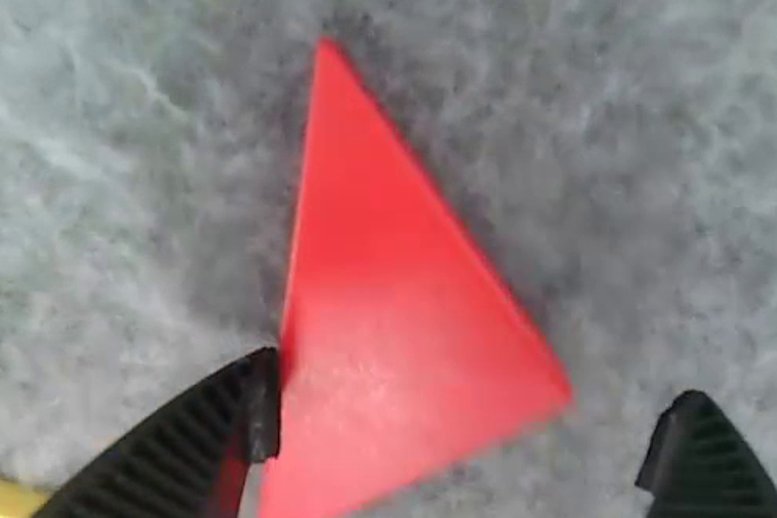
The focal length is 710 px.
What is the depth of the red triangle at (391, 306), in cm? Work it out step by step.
Actual span ≈ 3.9 cm
Endpoints: (286, 294), (530, 324)
Apparent span = sqrt((530 - 286)^2 + (324 - 294)^2) = 246 px
Distance = focal length * actual span / apparent span = 710 * 3.9 / 246 = 11.3 cm
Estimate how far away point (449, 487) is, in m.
0.136
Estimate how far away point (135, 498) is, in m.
0.089
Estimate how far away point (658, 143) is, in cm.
11.0
